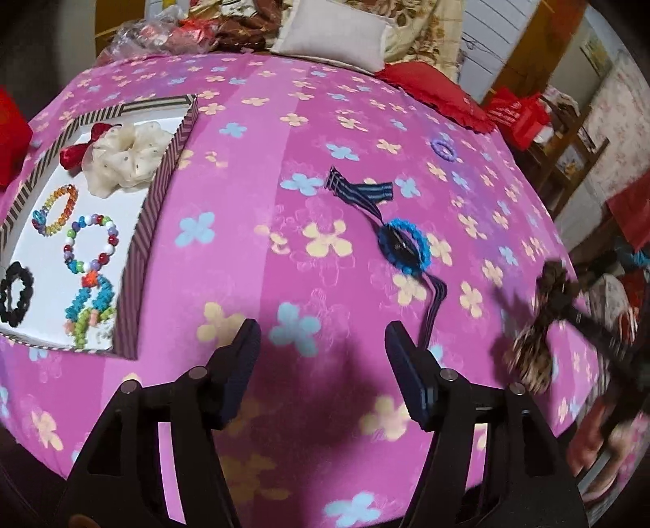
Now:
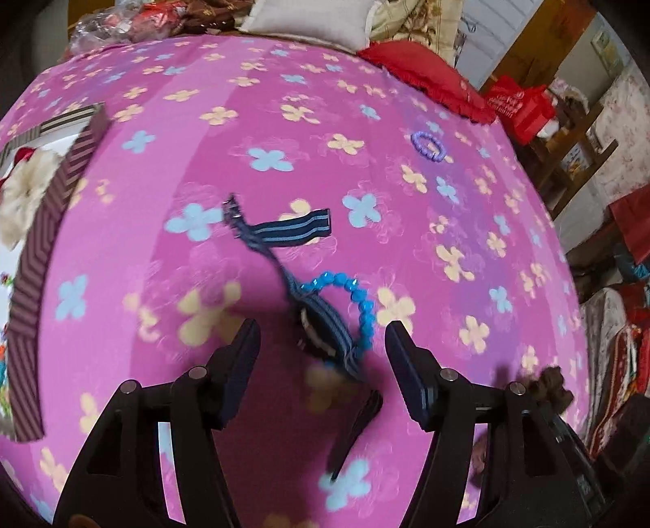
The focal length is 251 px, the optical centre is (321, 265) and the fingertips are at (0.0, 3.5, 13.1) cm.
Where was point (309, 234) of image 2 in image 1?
[382, 196]
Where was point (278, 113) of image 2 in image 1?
[337, 122]
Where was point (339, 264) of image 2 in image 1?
[401, 216]
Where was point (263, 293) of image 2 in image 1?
[359, 228]
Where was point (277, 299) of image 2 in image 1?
[370, 232]
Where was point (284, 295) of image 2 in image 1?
[374, 230]
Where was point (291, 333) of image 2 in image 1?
[381, 252]
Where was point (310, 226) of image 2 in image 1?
[382, 192]
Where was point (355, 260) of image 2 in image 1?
[410, 215]
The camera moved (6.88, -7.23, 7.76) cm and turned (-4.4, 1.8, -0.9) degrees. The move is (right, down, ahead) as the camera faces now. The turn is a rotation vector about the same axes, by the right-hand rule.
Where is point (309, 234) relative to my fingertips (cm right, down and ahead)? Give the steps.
Same point in image 1: (382, 196)
Lens distortion: too large to triangulate
Depth ≈ 18.3 cm
Right of the camera = (x - centre x) × depth / focal length = (309 - 321) × 18.3 / 251 = -0.9 cm
Down from the camera = (y - centre y) × depth / focal length = (234 - 265) × 18.3 / 251 = -2.3 cm
Offset = (right, down, depth) - fingertips = (-0.9, -2.3, 18.3) - (0.0, 3.5, 13.1) = (-0.9, -5.8, 5.2) cm
Would the fingertips close on that exact spot? no
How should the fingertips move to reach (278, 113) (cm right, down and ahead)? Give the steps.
Same point in image 1: (337, 122)
Lens distortion: too large to triangulate
Depth ≈ 25.2 cm
Right of the camera ≈ -5.0 cm
Down from the camera ≈ -17.8 cm
Offset = (right, down, depth) - fingertips = (-5.0, -17.8, 25.2) - (0.0, 3.5, 13.1) = (-5.0, -21.3, 12.1) cm
Would the fingertips close on that exact spot? no
